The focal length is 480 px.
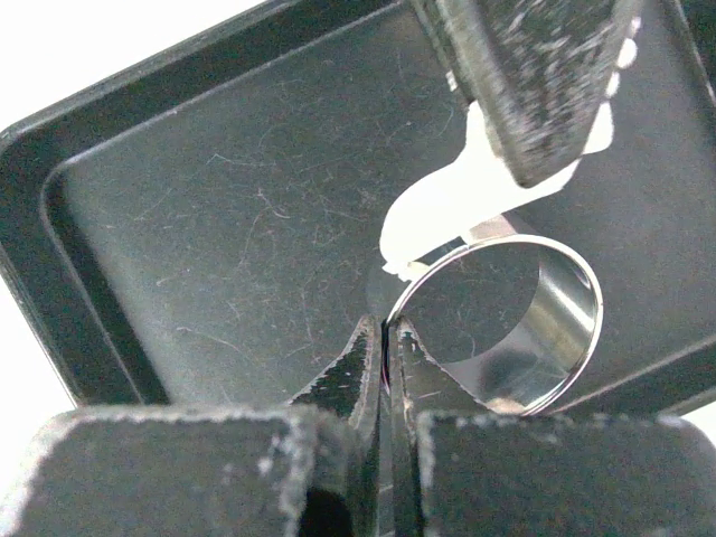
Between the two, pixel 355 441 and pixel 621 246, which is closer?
pixel 355 441

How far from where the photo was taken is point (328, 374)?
98mm

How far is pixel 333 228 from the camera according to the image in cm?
23.3

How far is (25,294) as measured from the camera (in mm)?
218

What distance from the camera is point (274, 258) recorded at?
236mm

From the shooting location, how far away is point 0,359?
0.248m

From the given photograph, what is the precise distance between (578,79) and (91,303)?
23.8 cm

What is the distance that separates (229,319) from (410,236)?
12.7 centimetres

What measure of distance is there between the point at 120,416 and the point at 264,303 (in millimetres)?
204

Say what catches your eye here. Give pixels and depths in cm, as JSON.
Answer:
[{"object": "steel cup", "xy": [565, 326], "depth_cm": 15.6}, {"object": "black tray", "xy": [190, 223], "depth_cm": 23.6}]

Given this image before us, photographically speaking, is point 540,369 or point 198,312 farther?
point 198,312

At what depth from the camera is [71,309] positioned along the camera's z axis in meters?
0.232

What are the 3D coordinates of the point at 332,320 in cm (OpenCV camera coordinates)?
(-1.2, 2.5, 23.7)

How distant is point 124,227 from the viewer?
23.8 centimetres

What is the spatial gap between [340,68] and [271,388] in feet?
0.518

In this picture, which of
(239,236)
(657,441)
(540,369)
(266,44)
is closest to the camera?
(657,441)

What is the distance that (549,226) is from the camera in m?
0.228

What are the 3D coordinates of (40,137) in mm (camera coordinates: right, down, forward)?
(-137, -57, 215)
